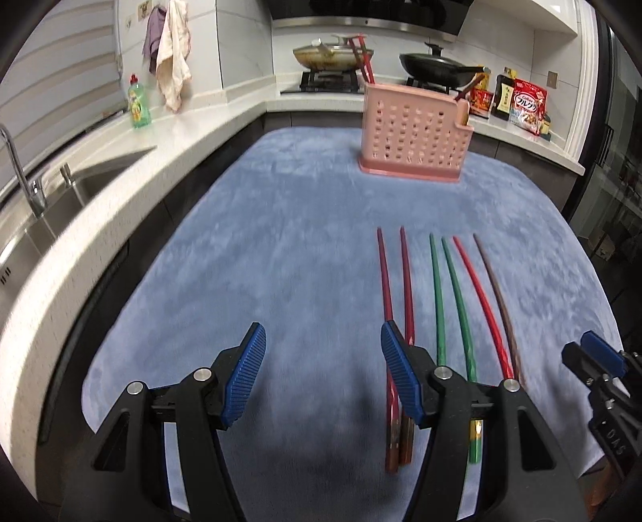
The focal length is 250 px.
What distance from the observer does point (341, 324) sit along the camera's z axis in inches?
7.66

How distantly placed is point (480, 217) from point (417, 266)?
0.537 feet

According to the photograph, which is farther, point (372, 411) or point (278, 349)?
point (278, 349)

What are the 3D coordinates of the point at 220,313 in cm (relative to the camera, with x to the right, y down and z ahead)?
(-8.8, 4.6, 20.0)

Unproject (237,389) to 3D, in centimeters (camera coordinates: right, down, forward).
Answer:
(-2.9, 4.5, 7.5)

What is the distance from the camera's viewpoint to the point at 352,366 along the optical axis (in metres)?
0.17

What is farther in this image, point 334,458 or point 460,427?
point 334,458

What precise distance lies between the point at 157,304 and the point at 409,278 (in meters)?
0.25

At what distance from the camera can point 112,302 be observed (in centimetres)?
21.7

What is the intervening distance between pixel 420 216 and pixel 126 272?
0.39 meters

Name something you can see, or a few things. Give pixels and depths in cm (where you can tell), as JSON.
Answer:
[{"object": "blue mat", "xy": [281, 249], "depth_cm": 25.3}, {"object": "sink", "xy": [52, 201]}, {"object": "pink slotted holder", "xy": [413, 135], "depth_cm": 32.3}, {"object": "green soap bottle", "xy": [139, 102], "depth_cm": 56.6}]

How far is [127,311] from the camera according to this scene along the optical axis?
19.4cm

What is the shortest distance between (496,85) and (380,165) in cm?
98.0

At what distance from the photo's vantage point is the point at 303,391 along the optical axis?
0.16 m

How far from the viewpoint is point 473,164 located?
1.469 feet

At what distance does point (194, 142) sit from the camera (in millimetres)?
361

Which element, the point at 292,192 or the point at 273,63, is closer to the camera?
the point at 292,192

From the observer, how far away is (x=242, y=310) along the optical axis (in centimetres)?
20.3
